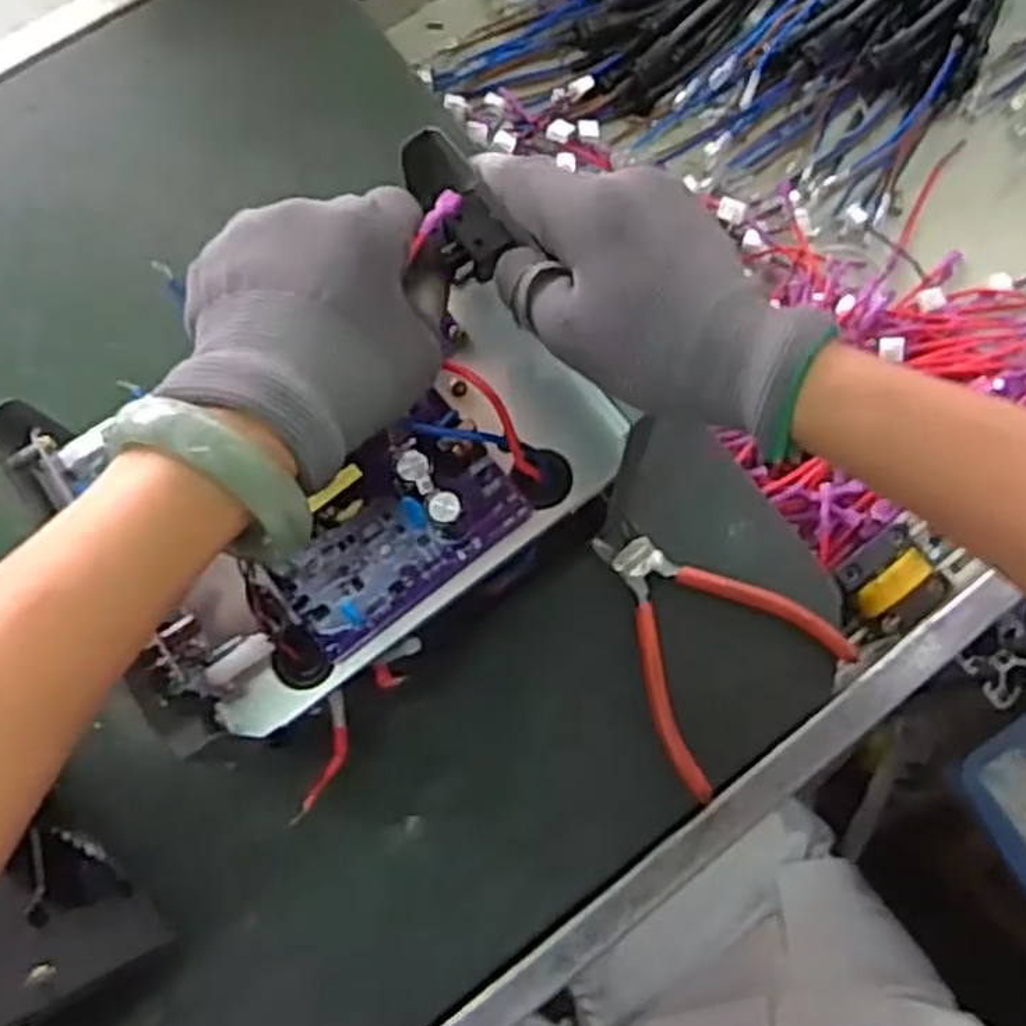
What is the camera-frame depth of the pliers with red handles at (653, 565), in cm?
52.8
